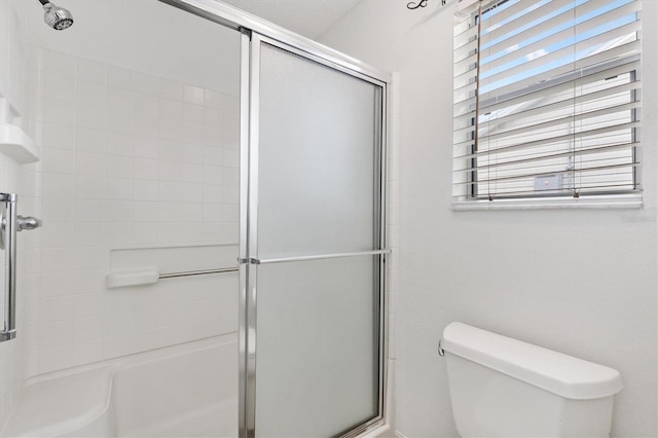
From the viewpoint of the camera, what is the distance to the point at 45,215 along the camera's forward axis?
1725 millimetres

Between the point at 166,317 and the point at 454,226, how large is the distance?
5.66 ft

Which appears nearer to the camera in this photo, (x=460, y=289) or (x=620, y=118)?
(x=620, y=118)

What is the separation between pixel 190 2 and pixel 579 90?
1.28 m

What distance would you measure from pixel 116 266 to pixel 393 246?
152cm

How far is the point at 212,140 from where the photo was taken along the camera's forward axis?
2.26 meters

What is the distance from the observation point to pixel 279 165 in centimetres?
128

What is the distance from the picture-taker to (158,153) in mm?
2045

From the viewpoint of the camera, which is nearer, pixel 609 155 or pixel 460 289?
pixel 609 155

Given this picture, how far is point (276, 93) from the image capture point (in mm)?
1271

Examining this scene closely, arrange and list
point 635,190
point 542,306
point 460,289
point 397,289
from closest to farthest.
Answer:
point 635,190 → point 542,306 → point 460,289 → point 397,289

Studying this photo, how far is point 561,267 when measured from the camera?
1115mm

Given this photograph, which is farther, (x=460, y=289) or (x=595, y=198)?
(x=460, y=289)

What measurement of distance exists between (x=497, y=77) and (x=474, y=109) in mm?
136

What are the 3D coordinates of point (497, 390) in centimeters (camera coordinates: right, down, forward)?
(52, 53, 106)

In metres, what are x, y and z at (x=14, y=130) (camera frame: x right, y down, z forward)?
(-1.05, -0.30, 1.14)

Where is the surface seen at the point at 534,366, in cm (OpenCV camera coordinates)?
(59, 43, 99)

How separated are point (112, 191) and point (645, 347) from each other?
2.34m

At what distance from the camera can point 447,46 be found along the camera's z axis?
4.75 feet

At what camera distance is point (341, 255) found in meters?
1.47

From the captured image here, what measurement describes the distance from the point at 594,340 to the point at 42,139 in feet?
8.05

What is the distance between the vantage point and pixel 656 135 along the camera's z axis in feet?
3.07

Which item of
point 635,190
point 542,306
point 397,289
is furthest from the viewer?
point 397,289
